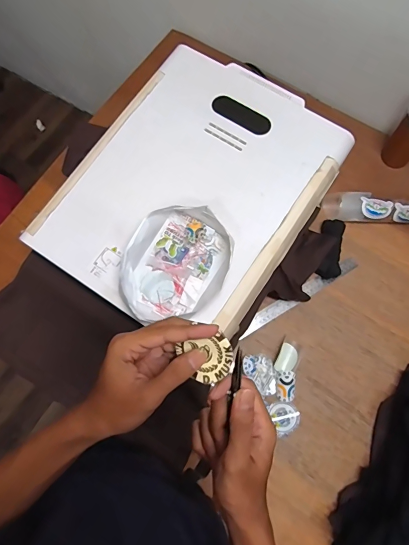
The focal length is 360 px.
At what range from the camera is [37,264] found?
68.8 centimetres

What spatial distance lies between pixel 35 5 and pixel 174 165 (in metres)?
1.513

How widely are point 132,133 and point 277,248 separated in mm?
349

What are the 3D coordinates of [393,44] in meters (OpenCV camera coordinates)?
(0.391, -0.474, 0.747)

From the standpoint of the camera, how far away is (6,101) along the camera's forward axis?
1926 millimetres

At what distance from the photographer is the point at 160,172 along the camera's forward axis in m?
0.662

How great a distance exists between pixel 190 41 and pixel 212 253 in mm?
699

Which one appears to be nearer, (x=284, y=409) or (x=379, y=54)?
(x=284, y=409)

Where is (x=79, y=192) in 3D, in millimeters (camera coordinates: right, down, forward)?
(-227, -145, 655)

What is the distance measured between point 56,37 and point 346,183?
1.566m

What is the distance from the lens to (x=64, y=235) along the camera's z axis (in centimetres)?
63.3

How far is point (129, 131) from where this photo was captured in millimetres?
685

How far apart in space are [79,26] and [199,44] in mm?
1029

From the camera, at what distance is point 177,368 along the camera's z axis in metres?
0.330

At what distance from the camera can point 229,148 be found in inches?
26.49

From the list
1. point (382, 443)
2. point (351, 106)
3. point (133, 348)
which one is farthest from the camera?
point (351, 106)

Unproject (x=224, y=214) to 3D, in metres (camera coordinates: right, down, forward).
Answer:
(0.036, -0.102, 0.636)

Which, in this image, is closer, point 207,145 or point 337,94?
point 207,145

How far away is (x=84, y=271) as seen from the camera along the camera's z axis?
1.997ft

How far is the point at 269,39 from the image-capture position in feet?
3.063

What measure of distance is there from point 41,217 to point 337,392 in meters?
0.653

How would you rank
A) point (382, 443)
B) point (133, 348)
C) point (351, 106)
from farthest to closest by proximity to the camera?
point (351, 106) → point (382, 443) → point (133, 348)

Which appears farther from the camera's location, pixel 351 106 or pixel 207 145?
pixel 351 106
